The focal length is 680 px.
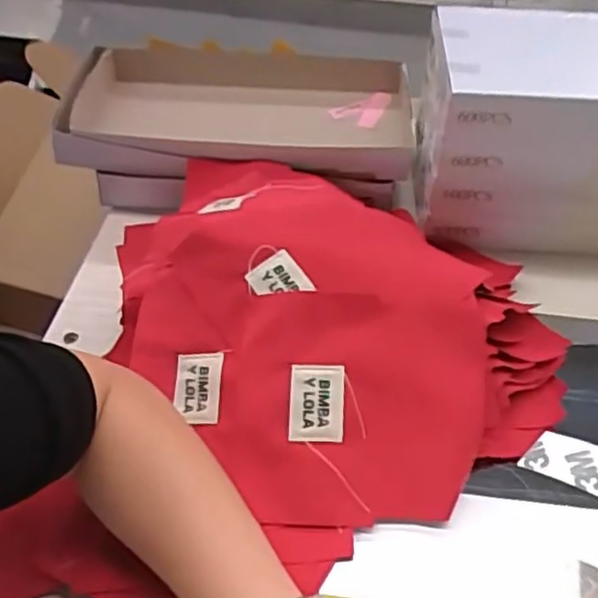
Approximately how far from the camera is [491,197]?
1.896ft

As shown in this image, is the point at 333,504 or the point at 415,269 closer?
the point at 333,504

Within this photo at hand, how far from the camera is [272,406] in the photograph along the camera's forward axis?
442 mm

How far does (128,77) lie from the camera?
736 millimetres

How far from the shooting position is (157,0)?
1.08 metres

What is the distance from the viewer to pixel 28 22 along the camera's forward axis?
1.12 m

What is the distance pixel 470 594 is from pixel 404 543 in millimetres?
48

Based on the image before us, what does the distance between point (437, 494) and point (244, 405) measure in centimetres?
13.7

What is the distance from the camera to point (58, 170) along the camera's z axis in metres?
0.84

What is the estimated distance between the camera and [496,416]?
45.7 centimetres

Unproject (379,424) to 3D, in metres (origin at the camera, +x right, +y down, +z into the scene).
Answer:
(0.052, 0.081, 0.435)

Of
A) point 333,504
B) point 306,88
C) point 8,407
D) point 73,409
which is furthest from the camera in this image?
point 306,88

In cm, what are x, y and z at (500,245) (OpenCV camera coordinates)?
(18.4, -4.9, 61.8)

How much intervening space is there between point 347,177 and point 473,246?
133 mm

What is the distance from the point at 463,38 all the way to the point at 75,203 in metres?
0.51

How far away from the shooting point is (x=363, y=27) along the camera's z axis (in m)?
1.07

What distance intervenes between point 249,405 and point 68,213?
1.663 ft

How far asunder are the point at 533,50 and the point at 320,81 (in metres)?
0.23

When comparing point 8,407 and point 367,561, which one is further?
point 367,561

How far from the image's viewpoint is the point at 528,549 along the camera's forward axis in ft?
1.35

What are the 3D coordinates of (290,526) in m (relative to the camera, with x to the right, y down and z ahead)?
(-0.005, 0.141, 0.415)

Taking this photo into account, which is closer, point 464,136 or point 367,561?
point 367,561

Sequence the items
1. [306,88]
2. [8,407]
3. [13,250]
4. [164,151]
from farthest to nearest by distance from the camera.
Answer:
[13,250]
[306,88]
[164,151]
[8,407]
